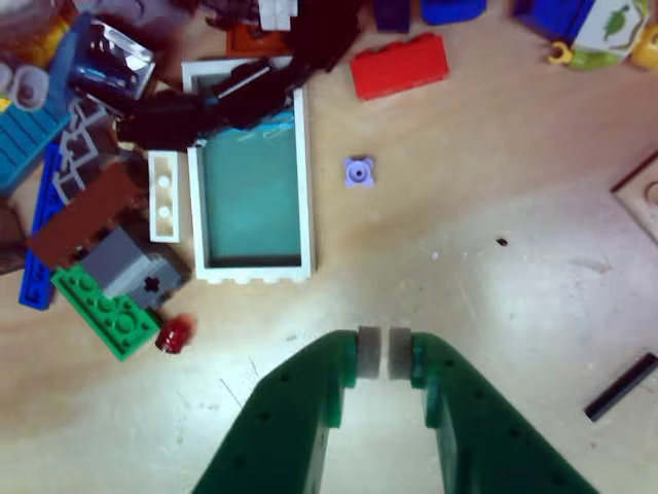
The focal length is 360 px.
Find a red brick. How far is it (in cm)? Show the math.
Location: (400, 65)
Endpoints: (353, 79), (445, 52)
Size in pixels = √((445 − 353)² + (79 − 52)²) = 96 px
True size ≈ 2.2 cm
Depth = focal length × true size ÷ size in pixels = 360 × 2.2 ÷ 96 = 8.3 cm
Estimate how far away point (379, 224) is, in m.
0.094
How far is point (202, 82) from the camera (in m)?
0.091
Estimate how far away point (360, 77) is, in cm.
8.7
